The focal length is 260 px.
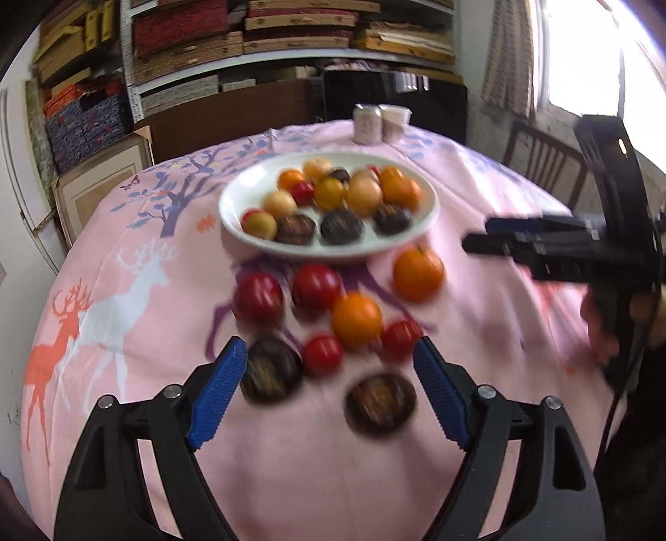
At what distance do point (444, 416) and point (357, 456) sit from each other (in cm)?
7.6

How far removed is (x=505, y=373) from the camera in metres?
0.14

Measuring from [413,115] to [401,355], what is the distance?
1.46 metres

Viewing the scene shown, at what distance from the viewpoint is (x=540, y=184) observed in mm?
673

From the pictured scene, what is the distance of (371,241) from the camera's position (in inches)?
9.84

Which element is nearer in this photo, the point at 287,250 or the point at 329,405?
the point at 329,405

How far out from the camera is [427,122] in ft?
4.03

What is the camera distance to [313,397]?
5.89 inches

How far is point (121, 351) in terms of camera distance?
161 mm

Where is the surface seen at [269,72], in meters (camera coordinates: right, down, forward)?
(-0.305, -1.036, 0.988)

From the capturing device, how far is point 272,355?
5.97 inches

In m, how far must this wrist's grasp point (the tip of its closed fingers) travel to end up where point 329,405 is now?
0.05

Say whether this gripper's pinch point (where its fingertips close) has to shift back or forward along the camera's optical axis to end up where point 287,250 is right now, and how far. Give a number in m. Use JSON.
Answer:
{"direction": "forward", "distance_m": 0.072}

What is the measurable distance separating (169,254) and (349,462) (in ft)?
0.91

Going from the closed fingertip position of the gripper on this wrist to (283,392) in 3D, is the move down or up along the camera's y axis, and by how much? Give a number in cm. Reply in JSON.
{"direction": "down", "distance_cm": 3.6}

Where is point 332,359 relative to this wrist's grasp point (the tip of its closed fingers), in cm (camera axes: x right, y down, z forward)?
(0.2, 1.6, 1.6)

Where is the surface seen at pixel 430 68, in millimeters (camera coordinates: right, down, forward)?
(633, -1289, 1117)

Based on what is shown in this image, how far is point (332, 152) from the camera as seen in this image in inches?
14.74

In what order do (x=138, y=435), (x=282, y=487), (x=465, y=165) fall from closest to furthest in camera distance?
(x=138, y=435), (x=282, y=487), (x=465, y=165)

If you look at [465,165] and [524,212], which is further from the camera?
[465,165]

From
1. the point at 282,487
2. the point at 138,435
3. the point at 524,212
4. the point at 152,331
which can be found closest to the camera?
the point at 138,435

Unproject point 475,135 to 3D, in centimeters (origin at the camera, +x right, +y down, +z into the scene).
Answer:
(98.7, -93.7, 133.6)

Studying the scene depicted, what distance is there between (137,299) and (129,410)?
188 mm

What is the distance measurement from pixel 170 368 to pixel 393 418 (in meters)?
0.16

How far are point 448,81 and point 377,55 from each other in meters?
0.47

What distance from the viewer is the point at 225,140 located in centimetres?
103.7

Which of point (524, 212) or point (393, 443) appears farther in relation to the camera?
point (524, 212)
